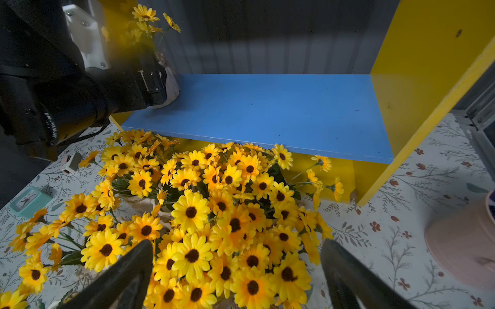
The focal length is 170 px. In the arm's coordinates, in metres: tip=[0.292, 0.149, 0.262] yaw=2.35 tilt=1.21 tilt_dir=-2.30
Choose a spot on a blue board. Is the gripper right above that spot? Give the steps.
Blue board: pixel (317, 114)
Where the gripper would land: (255, 280)
Gap right in the image: about 0.121 m
Gap up in the image: about 0.226 m
Image right, in the arm's axes = (cos(yaw), sin(yaw)) = (cos(2.35), sin(2.35)) = (-0.703, 0.711)
Image up, in the arm's axes = (-sin(yaw), cos(yaw)) = (-0.711, -0.703)
Move = gap right * image right + gap up * image up = 0.121 * (-0.703, 0.711) + 0.226 * (-0.711, -0.703) = (-0.246, -0.073) m
New position = tip + move = (0.292, 0.149) + (-0.246, -0.073) = (0.046, 0.076) m
Length of the move = sqrt((-0.246)^2 + (-0.073)^2) = 0.257 m
Lined up (within 0.02 m)? 0.257 >= 0.02, so no
